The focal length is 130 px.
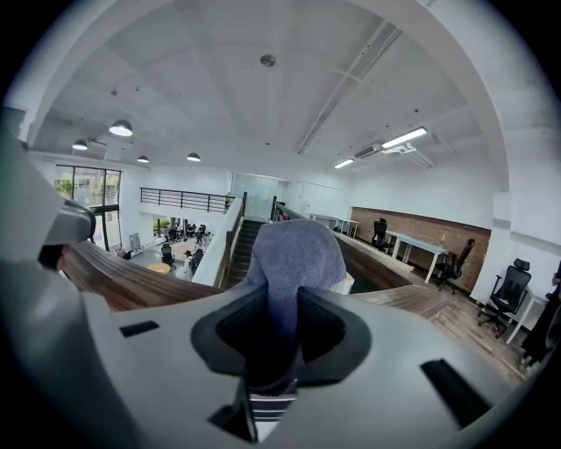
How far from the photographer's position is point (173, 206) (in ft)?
19.59

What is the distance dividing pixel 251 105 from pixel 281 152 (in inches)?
115.31

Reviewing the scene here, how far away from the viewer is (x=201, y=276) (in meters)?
2.48

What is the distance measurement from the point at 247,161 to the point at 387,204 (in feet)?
20.18

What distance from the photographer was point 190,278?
4.38 metres

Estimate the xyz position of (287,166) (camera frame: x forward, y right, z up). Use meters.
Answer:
(6.028, 0.309, 2.631)

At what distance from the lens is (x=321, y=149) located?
16.332ft

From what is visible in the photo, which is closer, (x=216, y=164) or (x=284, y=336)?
(x=284, y=336)

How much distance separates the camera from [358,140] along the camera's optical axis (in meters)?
3.54

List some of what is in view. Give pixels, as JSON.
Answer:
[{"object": "cloth", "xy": [294, 254]}, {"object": "handrail", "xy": [124, 281]}]

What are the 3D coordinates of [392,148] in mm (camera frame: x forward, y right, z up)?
(2460, 2731, 1798)

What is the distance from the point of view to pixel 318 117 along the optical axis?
9.334 feet

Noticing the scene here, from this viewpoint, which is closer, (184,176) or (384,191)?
(384,191)

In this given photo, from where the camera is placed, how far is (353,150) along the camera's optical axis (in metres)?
4.27

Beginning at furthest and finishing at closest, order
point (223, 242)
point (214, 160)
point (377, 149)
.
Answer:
1. point (214, 160)
2. point (223, 242)
3. point (377, 149)

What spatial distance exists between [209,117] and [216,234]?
4012 mm

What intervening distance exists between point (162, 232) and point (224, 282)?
355.89 inches

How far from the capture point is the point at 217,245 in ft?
11.36
